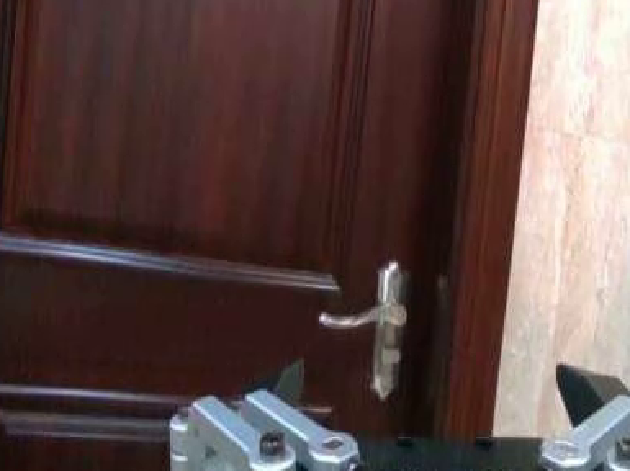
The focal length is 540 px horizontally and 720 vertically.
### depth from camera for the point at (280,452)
~5.5 inches

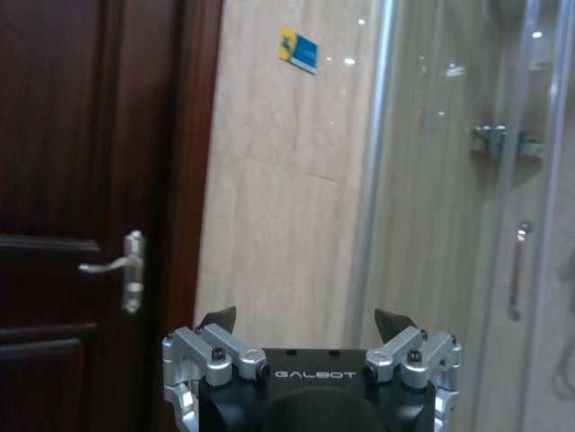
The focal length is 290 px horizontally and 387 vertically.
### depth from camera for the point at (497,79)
~26.6 inches

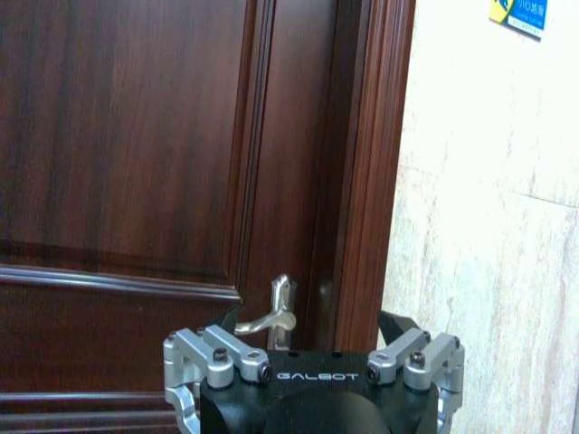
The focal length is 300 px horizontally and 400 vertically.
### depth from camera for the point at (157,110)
~17.7 inches

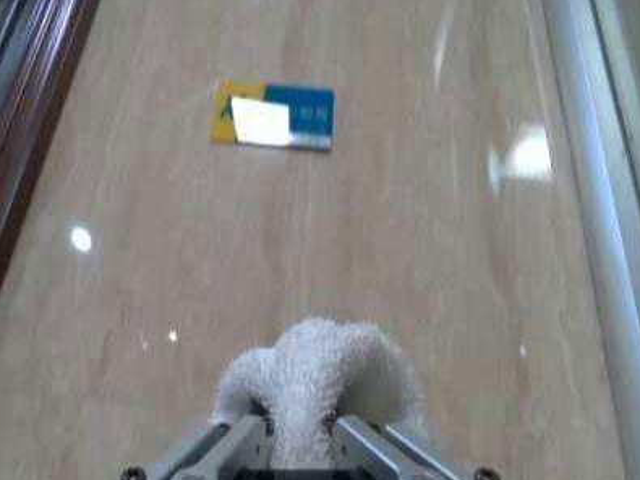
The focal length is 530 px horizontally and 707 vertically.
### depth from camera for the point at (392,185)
~19.2 inches

